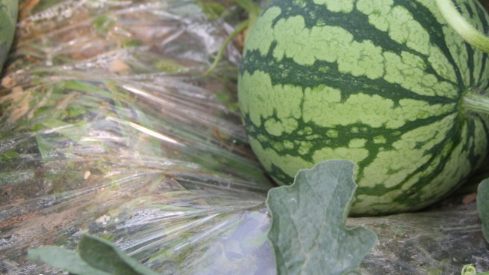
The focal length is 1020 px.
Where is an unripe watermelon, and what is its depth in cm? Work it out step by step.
Pixel: (368, 82)
Endpoints: (264, 11), (481, 159)
Apparent span = √((481 − 264)² + (159 − 11)²) = 263 px
Real span ≈ 15.3 cm
Distance = focal length × real span / apparent span = 1020 × 15.3 / 263 = 59.3 cm
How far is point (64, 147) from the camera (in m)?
0.630
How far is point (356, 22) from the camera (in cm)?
59.2
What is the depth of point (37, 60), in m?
0.685
